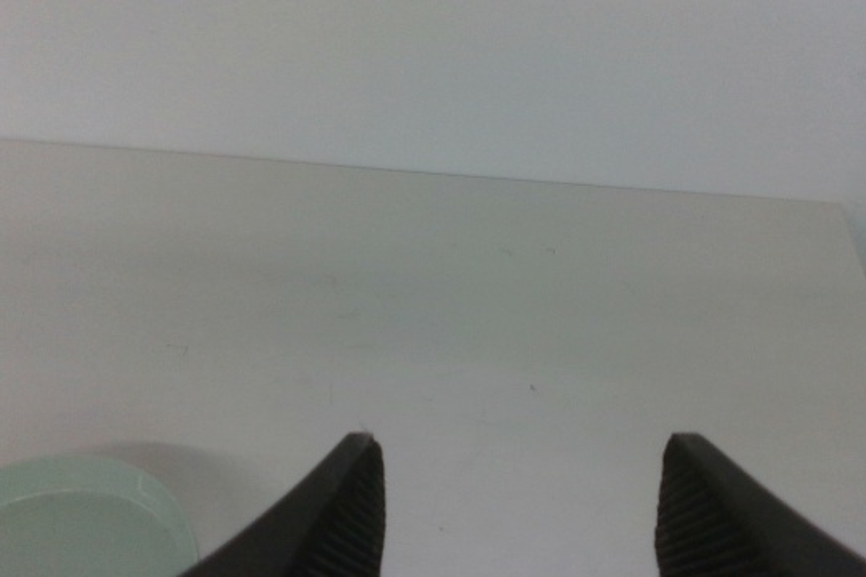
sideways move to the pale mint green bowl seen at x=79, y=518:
0.22 metres left
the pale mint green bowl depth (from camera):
0.38 metres
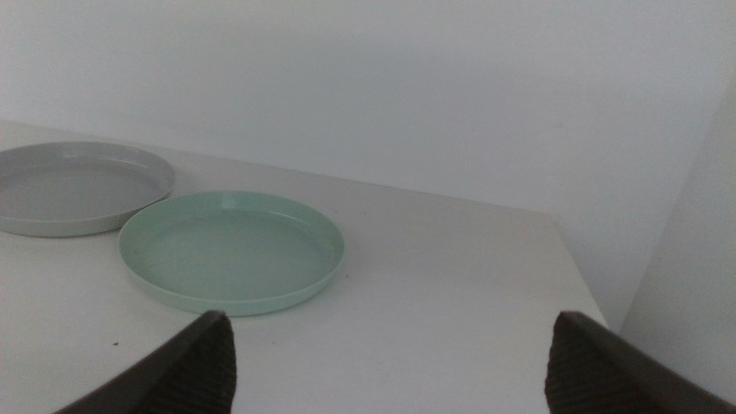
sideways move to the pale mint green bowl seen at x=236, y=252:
0.12 metres left
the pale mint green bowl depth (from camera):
0.45 metres
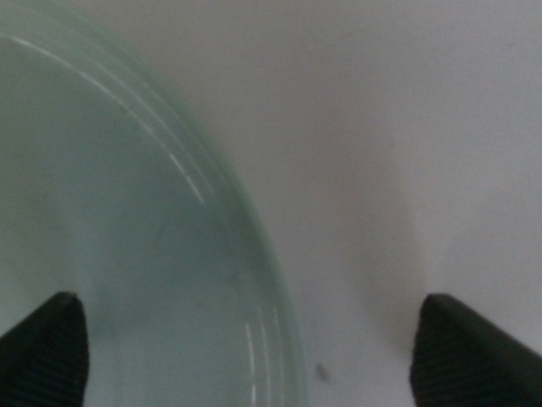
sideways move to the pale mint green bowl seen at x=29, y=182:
0.05 metres left
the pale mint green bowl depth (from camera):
0.12 metres
